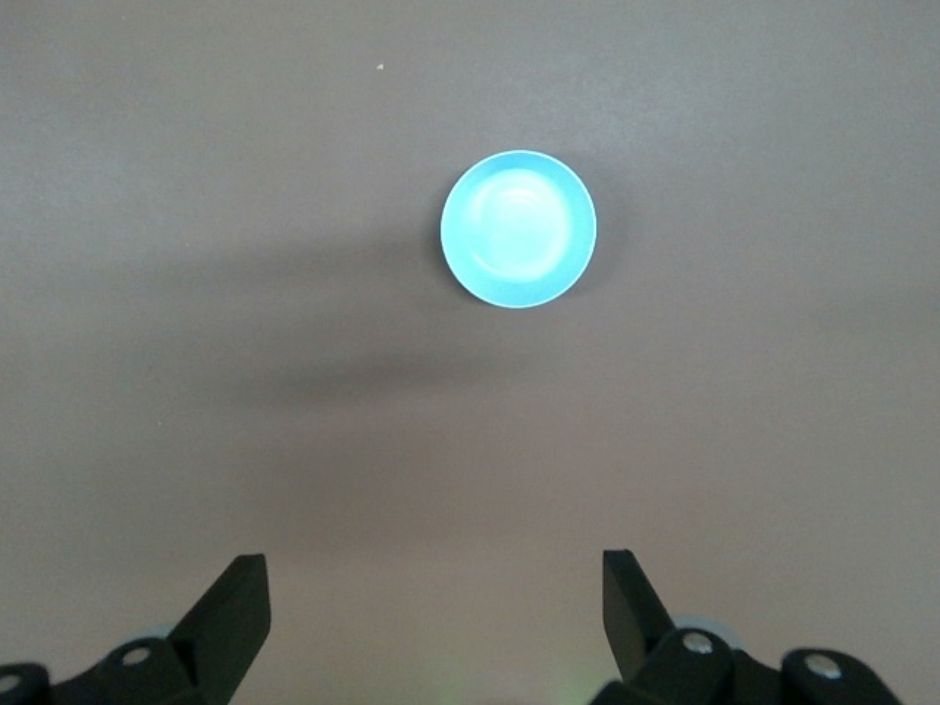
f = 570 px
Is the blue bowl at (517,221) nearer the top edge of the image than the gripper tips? Yes.
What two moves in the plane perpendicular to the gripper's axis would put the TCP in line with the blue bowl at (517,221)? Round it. 0.05 m right, 0.13 m up.
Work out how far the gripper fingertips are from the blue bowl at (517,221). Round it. 0.36 m.
